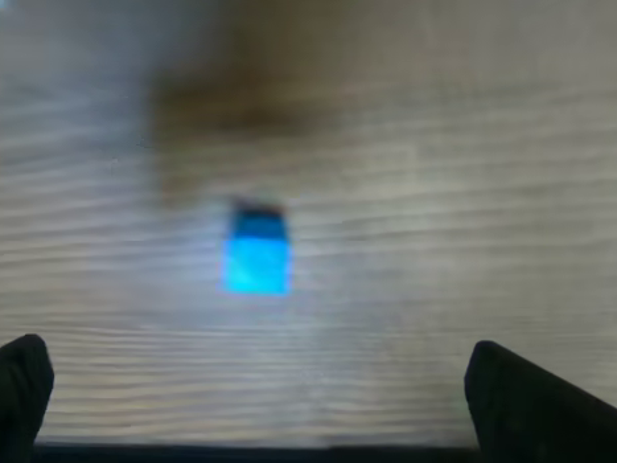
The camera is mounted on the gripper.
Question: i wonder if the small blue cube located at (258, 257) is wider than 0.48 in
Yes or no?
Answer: yes

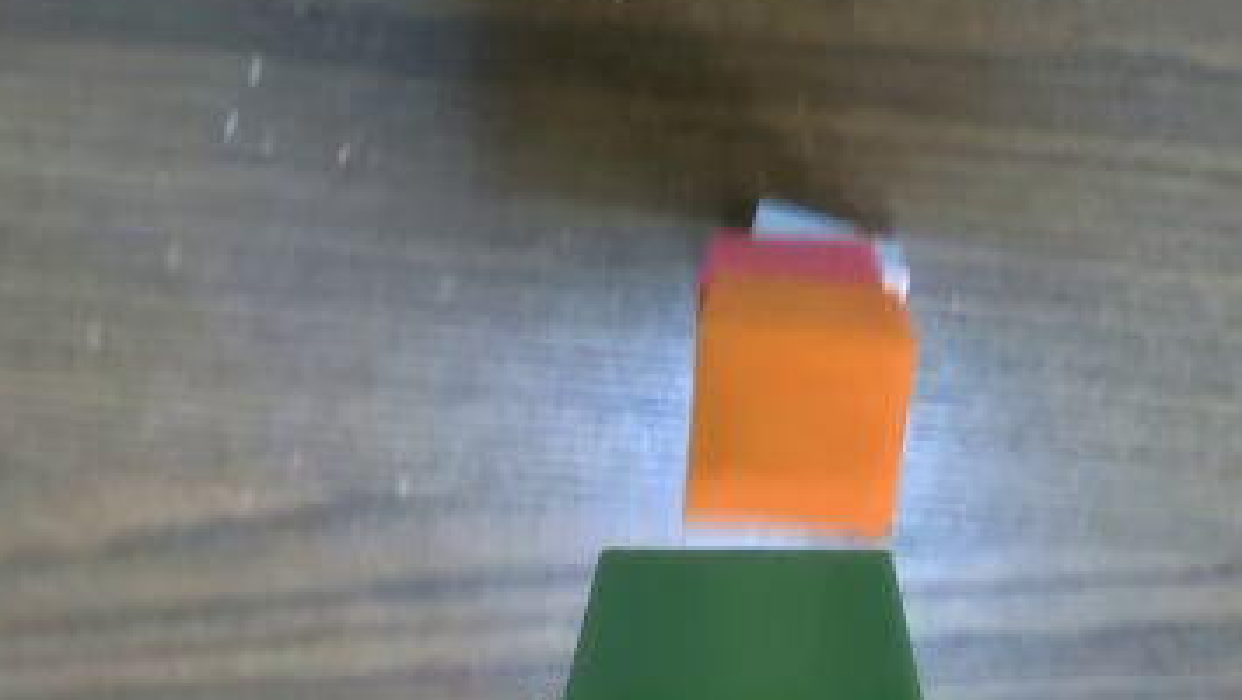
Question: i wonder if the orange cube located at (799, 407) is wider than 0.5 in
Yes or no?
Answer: yes

